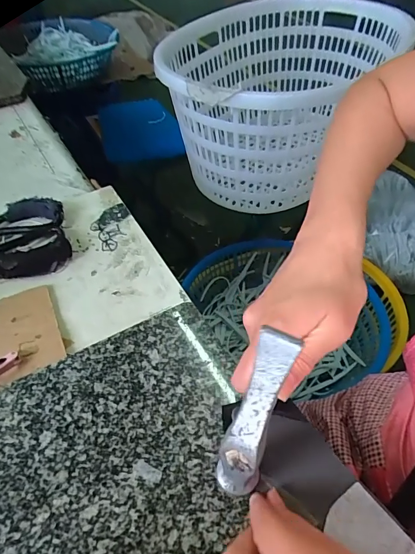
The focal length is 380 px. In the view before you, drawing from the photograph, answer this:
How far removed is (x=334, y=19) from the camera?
1001 millimetres

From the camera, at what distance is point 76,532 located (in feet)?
0.827

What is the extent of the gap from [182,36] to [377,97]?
75.0 centimetres

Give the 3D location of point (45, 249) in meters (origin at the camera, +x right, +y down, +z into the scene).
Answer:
(-0.185, -0.031, 0.430)

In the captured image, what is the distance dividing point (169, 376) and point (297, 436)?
0.372 ft

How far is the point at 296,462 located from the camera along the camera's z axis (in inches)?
10.87

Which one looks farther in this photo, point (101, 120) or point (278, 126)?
point (101, 120)

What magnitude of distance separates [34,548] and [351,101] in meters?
0.439

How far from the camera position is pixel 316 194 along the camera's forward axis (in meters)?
0.317

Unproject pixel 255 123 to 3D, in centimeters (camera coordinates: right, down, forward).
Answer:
(8.8, -28.0, 68.8)

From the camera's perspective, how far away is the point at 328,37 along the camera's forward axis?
1.010 m

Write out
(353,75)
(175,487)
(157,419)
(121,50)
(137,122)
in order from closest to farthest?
(175,487), (157,419), (353,75), (137,122), (121,50)

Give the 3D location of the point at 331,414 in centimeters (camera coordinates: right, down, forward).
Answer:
(15.2, 16.9, 46.3)

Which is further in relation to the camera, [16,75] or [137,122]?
[137,122]

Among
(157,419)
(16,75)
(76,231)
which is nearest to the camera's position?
(157,419)

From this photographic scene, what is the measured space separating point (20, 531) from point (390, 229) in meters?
1.252

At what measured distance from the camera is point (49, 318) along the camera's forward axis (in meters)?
0.383

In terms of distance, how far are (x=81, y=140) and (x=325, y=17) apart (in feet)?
3.500

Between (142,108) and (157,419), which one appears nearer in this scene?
(157,419)

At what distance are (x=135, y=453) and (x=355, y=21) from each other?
3.611 feet

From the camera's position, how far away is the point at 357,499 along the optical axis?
0.837 ft

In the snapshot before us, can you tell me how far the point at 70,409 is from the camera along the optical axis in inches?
12.10

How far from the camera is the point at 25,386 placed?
1.053ft
